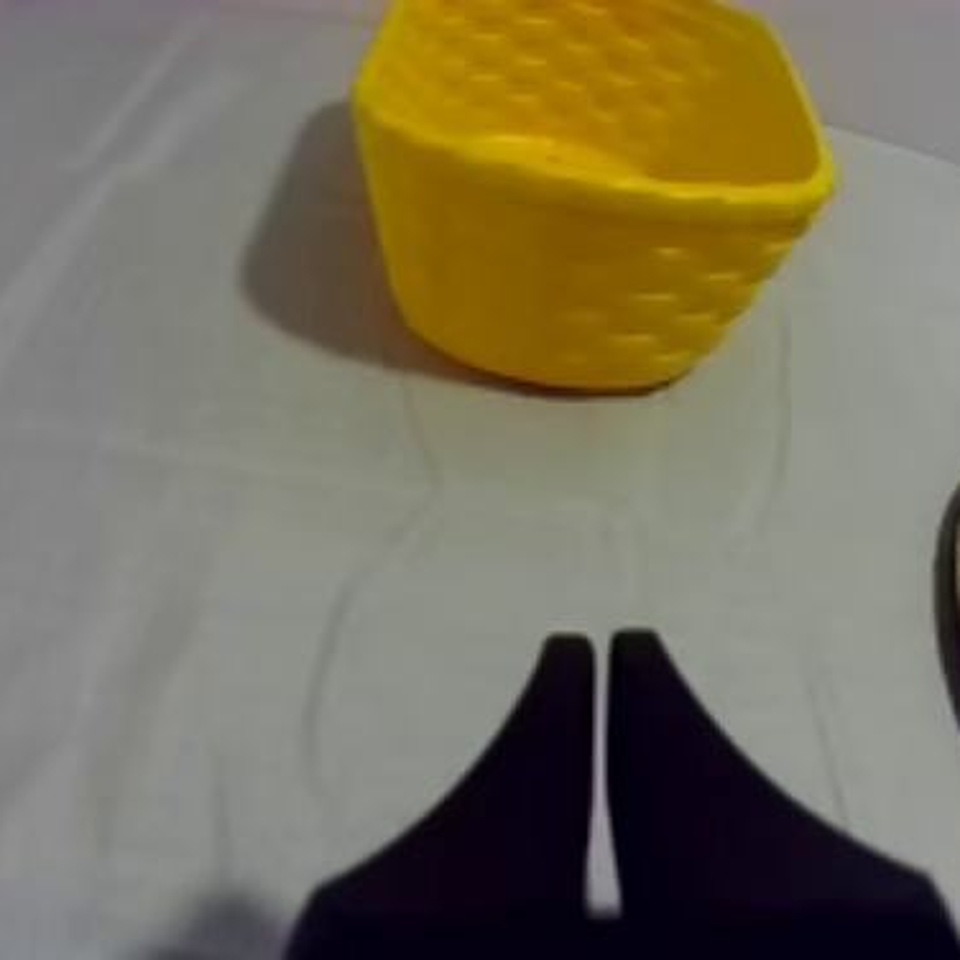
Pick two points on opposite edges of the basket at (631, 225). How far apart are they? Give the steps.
Physical size: about 17.6 cm
Edges: (371, 194), (828, 194)
Size in the image = 828 - 371 = 457 px
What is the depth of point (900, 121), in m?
0.684
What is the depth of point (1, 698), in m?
0.272
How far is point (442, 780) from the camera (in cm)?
29.1
